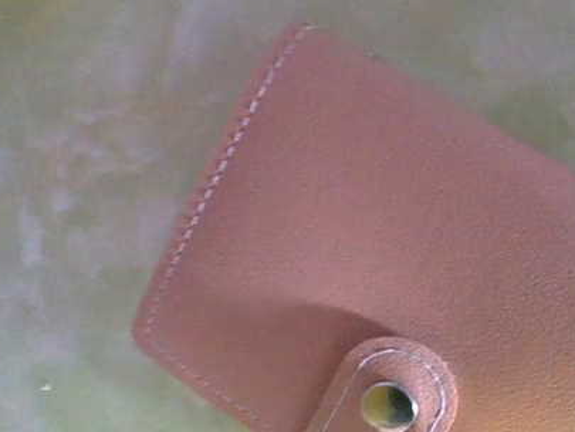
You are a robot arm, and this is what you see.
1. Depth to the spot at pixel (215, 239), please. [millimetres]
approx. 109 mm
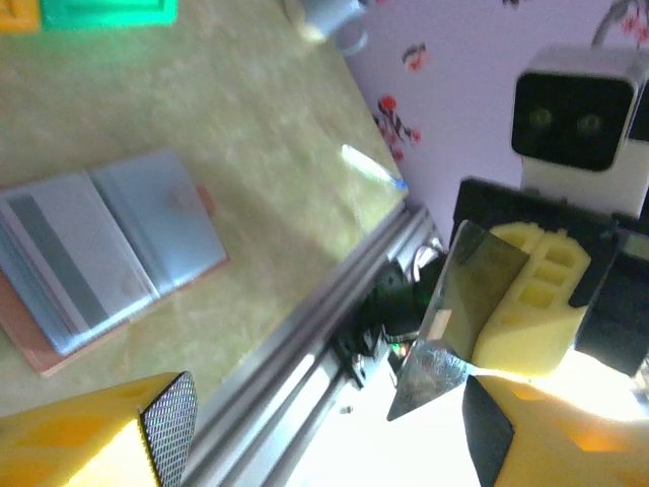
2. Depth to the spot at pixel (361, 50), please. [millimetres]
approx. 688 mm
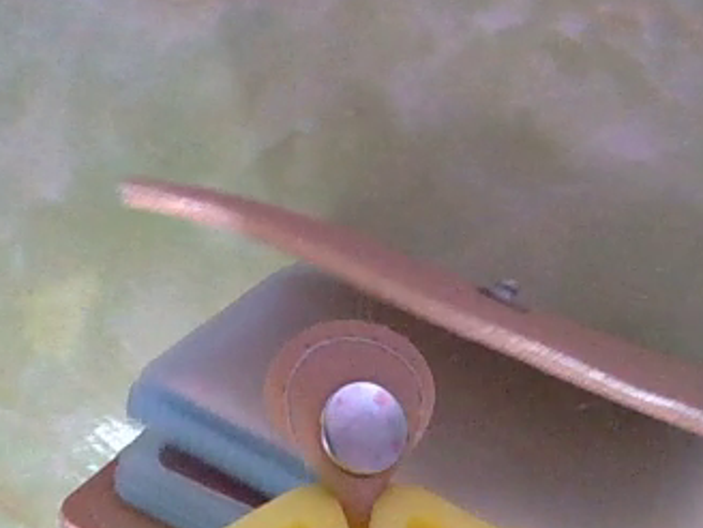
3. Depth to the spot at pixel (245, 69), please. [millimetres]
approx. 196 mm
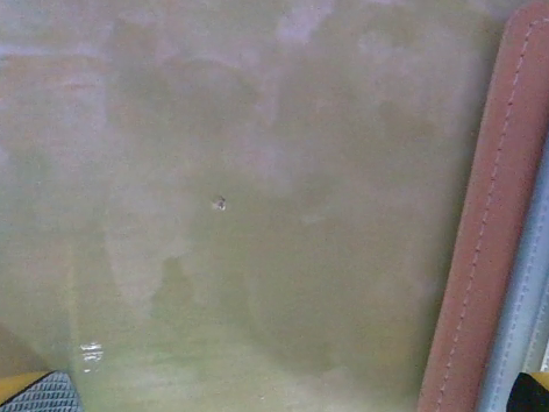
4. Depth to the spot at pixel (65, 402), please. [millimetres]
approx. 91 mm
